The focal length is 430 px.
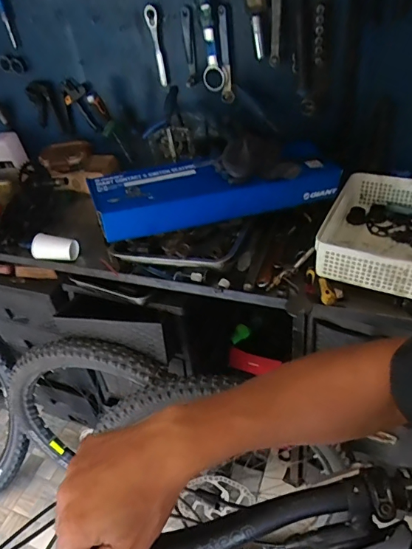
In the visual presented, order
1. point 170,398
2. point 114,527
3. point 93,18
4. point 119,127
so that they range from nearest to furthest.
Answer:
point 114,527, point 170,398, point 93,18, point 119,127

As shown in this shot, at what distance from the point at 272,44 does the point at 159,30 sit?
0.269 m

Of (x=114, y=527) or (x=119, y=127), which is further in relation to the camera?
(x=119, y=127)

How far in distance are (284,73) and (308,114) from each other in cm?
11.6

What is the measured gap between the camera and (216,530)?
0.364m

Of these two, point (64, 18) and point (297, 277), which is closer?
point (297, 277)

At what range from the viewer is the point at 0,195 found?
121.3 centimetres

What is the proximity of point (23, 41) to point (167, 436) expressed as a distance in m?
1.163

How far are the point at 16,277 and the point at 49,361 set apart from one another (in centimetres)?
27.6

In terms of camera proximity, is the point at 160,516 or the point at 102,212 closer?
the point at 160,516

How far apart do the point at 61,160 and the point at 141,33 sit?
0.391 m

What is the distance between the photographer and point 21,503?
1.449m

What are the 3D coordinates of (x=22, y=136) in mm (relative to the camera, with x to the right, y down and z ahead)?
(-573, -431, 1334)

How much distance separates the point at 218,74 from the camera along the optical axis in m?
1.011

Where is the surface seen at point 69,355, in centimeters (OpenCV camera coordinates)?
(-33.8, 20.1, 104.0)

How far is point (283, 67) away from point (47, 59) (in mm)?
625

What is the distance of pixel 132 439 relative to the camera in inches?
12.83

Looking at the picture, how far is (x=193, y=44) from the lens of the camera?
1.001 metres

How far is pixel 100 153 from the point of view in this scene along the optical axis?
127.5 cm

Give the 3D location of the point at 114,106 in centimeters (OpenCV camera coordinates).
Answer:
(-24.7, -45.2, 116.5)

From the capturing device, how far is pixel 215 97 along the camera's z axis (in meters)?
1.051

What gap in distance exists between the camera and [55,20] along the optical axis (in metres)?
1.065

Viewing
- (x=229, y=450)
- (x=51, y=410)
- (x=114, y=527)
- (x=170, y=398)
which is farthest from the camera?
(x=51, y=410)
